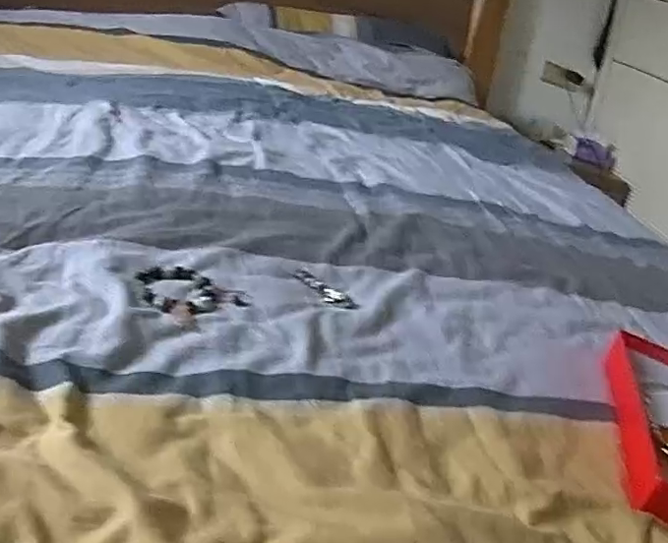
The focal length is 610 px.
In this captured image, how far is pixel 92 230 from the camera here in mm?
535

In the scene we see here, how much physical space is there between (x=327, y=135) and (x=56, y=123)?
17.58 inches

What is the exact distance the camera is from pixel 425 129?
1296 millimetres

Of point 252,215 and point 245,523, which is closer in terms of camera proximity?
point 245,523

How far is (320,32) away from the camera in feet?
5.763

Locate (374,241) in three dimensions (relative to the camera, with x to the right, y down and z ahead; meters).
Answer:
(0.043, -0.033, 0.649)

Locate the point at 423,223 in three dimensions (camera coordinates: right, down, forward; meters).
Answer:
(0.108, -0.060, 0.729)

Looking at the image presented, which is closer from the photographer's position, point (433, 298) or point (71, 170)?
point (433, 298)

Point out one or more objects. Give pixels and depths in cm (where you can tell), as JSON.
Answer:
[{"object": "dark beaded bracelet", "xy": [184, 292]}, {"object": "bed", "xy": [184, 448], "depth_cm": 32.1}]

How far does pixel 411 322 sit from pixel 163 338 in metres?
0.215

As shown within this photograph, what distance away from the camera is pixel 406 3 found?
1882 millimetres

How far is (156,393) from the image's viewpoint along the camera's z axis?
35.8cm

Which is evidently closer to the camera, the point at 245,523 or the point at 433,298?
the point at 245,523

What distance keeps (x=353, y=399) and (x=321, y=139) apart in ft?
2.246

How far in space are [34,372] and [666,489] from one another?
0.435 m

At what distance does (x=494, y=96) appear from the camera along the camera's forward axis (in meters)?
2.145

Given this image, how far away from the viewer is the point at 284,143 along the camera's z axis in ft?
3.077

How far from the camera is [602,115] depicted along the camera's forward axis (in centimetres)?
214.9
